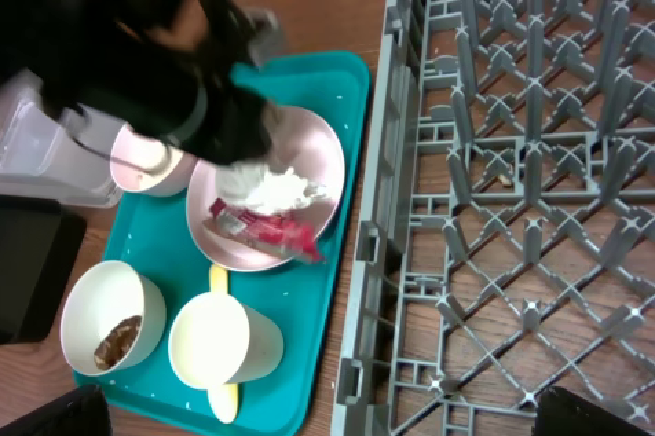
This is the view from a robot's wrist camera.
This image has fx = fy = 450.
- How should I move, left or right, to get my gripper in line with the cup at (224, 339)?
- Left.
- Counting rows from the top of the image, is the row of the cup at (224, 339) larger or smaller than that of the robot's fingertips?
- Smaller.
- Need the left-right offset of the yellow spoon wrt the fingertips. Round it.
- Left: 9 centimetres.
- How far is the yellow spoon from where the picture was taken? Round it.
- Roughly 42 centimetres.
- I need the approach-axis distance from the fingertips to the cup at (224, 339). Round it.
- Roughly 22 centimetres.
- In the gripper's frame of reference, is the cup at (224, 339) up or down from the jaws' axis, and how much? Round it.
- Down: 15 centimetres.
